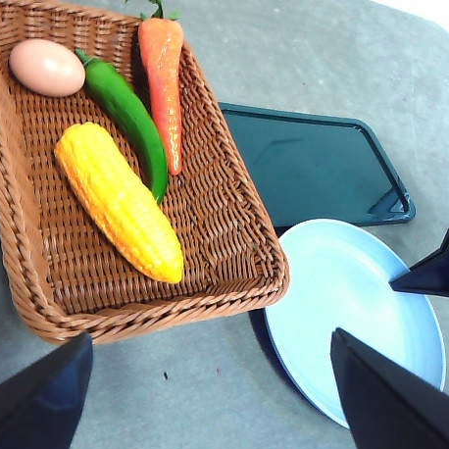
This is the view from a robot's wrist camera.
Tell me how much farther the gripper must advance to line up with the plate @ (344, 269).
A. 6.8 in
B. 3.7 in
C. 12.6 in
C.
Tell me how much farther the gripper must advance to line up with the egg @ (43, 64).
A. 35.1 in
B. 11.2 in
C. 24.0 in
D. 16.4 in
B.
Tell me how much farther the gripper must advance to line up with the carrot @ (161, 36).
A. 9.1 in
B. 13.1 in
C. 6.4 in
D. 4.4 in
B.
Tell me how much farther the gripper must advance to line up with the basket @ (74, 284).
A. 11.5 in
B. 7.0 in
B.
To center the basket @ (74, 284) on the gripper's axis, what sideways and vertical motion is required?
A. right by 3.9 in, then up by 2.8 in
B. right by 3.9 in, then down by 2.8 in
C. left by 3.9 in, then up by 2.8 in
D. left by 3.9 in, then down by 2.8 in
D.
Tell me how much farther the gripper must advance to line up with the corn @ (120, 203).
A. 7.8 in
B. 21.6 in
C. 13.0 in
A.
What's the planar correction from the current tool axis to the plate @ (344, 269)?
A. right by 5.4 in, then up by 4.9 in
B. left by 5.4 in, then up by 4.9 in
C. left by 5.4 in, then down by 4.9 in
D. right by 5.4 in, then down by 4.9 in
D.
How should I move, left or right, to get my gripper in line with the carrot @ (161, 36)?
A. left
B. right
A.
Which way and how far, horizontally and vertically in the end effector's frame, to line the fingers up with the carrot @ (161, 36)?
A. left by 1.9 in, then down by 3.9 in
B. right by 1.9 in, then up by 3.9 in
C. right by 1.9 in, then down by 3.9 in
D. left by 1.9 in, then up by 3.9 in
D.
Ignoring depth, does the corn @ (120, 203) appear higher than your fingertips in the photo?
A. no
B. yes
B.
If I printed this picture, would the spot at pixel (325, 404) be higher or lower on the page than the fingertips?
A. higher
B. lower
B.
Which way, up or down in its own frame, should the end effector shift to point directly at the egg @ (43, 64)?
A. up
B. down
A.
